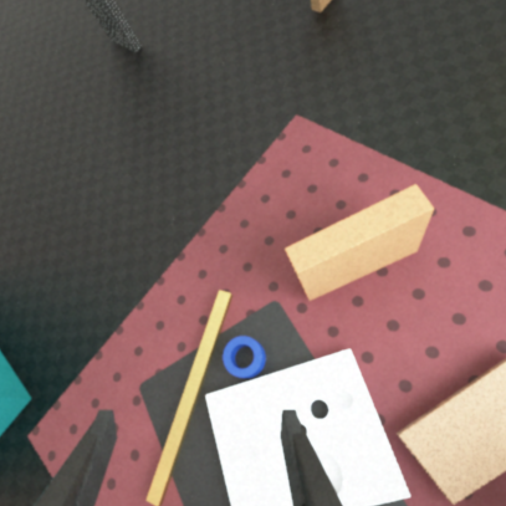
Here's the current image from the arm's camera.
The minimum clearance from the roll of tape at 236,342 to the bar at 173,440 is 2.1 cm.
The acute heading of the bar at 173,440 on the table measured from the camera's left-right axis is 72 deg.
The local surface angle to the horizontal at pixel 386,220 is 0 deg.
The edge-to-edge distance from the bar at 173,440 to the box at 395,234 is 9.7 cm.
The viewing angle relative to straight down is 26 deg.
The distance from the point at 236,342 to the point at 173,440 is 15.4 cm.
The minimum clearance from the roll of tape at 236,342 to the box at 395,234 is 8.9 cm.
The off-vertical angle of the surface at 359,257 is 0 deg.
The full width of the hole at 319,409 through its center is 2.4 cm.
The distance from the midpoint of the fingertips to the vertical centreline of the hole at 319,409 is 1.8 cm.
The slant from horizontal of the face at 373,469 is 0 deg.
